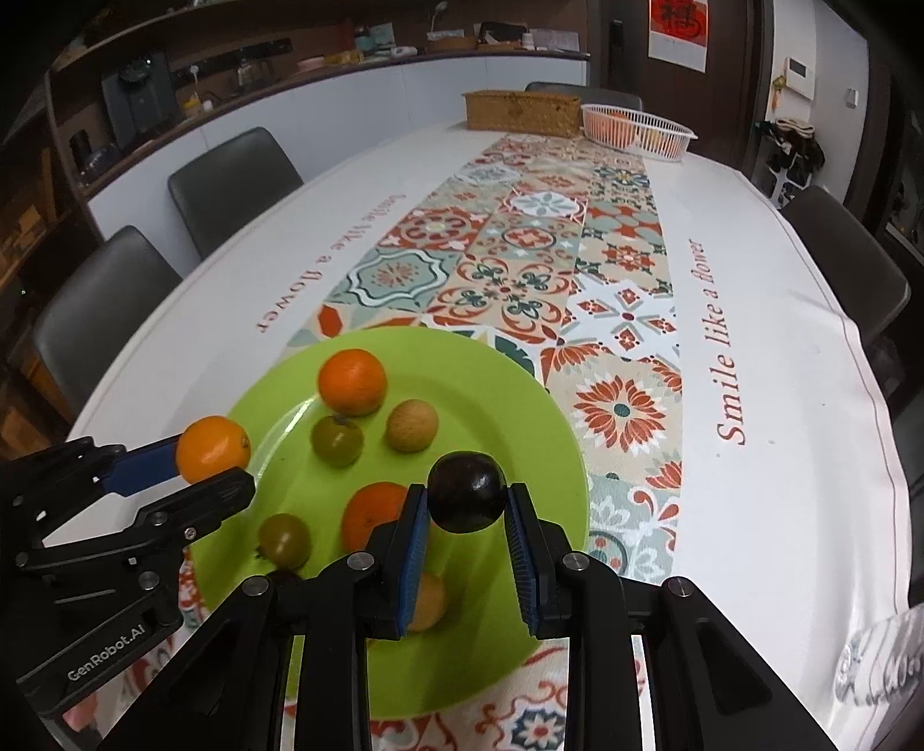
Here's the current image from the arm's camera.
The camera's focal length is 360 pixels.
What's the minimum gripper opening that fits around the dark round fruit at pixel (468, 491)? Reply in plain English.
0.027 m, roughly.
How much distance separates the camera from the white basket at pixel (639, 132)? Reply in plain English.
Maybe 0.516 m.
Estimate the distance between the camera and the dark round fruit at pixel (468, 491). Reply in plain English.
I'd say 0.112 m.
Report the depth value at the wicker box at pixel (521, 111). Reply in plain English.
About 0.595 m from the camera.
